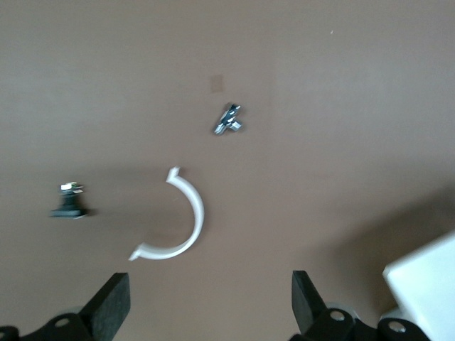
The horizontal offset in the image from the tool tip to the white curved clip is 0.15 m left.
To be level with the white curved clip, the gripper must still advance 0.35 m.
